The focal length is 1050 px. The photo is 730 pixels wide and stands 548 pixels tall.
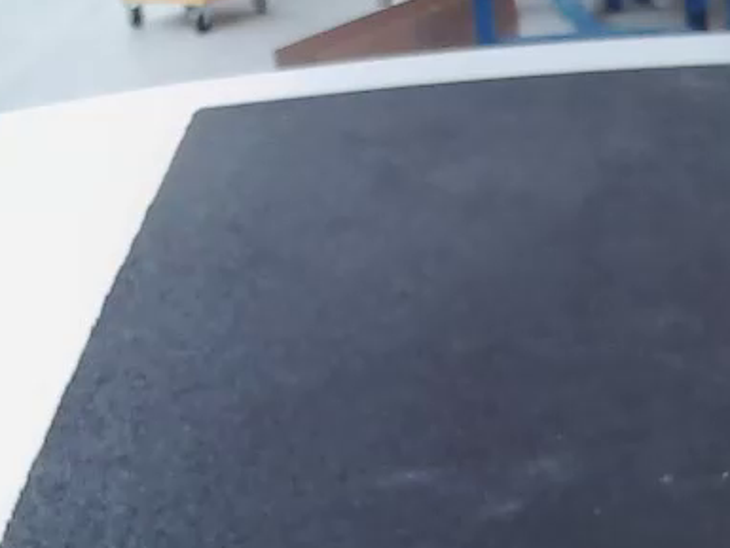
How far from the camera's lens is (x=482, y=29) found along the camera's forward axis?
319.1cm

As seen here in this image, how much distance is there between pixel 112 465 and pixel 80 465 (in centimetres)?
1.7

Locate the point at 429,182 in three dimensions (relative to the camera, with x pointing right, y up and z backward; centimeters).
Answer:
(4.5, 6.4, -73.9)

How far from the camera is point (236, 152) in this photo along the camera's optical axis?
2.798 ft

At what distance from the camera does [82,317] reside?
0.623 metres

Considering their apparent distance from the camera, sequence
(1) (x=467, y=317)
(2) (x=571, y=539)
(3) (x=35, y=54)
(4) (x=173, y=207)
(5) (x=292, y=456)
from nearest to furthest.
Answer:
(2) (x=571, y=539)
(5) (x=292, y=456)
(1) (x=467, y=317)
(4) (x=173, y=207)
(3) (x=35, y=54)

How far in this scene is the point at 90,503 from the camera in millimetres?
447

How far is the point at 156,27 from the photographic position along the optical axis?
505.3 cm

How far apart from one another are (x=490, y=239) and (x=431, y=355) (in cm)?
14.0

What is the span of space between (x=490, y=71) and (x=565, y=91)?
12.8cm

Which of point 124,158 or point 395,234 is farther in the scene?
point 124,158

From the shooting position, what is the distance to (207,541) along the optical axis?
0.417 metres

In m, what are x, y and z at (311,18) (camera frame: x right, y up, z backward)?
(-0.252, 1.207, -4.816)

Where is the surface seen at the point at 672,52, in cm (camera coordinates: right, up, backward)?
(31.6, 23.0, -102.1)

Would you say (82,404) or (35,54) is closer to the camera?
(82,404)

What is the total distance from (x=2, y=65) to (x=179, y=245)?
180.85 inches

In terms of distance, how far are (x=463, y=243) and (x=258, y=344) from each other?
155 mm

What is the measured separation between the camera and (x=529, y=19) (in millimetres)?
3867

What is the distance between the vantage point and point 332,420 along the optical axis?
0.488m

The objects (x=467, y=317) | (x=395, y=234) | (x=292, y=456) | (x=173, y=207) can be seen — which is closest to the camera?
(x=292, y=456)

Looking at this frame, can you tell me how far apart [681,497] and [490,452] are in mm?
89

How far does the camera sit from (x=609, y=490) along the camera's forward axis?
1.367 ft

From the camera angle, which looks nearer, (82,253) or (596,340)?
(596,340)
